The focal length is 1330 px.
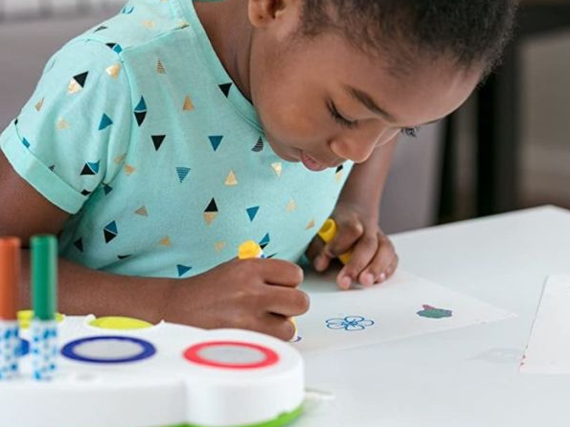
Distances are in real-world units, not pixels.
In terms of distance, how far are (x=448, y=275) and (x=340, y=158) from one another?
0.56 ft

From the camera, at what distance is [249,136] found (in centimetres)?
90

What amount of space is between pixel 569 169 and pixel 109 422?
2352 millimetres

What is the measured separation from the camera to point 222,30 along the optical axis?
2.93 ft

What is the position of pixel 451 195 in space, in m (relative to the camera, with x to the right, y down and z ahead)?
(0.33, -0.03, 2.58)

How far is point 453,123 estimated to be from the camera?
2535mm

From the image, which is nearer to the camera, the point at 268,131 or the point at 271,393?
the point at 271,393

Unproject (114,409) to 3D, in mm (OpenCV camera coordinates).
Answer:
(-77, 89, 604)

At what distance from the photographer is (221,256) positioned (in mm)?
947

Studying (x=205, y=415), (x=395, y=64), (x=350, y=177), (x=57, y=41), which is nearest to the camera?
(x=205, y=415)

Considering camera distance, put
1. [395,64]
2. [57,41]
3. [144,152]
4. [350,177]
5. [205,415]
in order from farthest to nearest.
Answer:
[57,41] → [350,177] → [144,152] → [395,64] → [205,415]

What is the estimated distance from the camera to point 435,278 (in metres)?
0.94

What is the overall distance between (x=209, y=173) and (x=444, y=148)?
5.58ft

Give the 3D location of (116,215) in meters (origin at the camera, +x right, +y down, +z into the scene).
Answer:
(-0.11, 0.00, 0.89)

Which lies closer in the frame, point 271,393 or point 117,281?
point 271,393

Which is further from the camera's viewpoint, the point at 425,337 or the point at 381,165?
the point at 381,165

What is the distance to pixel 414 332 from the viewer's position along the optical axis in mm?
804

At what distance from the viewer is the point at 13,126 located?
83 centimetres

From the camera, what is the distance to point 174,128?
87 cm

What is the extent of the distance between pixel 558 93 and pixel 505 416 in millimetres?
2258

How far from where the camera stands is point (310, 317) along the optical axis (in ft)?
2.76

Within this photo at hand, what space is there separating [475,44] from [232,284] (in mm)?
194

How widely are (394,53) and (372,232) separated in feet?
0.89
